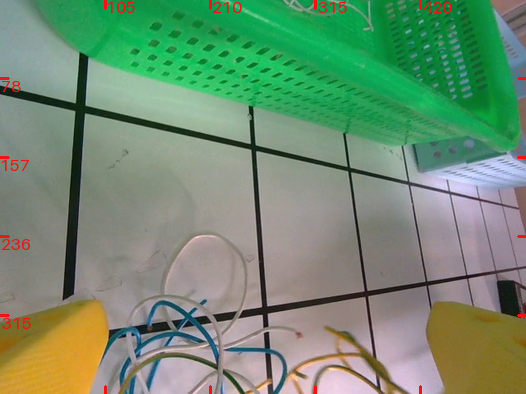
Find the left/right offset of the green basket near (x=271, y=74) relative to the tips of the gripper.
right by 3 millimeters
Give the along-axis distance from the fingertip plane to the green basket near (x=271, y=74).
about 92 millimeters
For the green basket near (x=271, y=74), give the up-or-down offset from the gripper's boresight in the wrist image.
up by 57 millimeters
